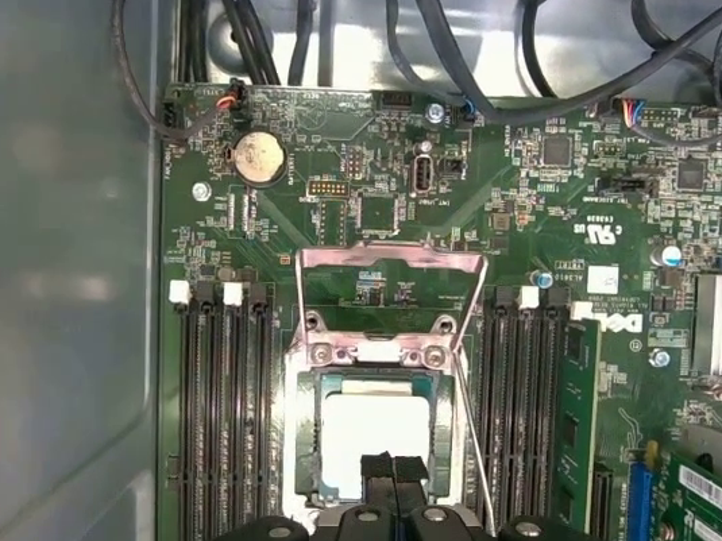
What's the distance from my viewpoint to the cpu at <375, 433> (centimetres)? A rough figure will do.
22cm
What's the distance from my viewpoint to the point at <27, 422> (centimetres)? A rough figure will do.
14cm
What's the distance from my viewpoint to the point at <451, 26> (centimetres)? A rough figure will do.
24cm
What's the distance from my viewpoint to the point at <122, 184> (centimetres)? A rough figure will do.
19cm
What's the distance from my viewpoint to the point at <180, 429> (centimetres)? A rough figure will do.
22cm
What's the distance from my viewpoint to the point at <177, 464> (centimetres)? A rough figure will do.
22cm
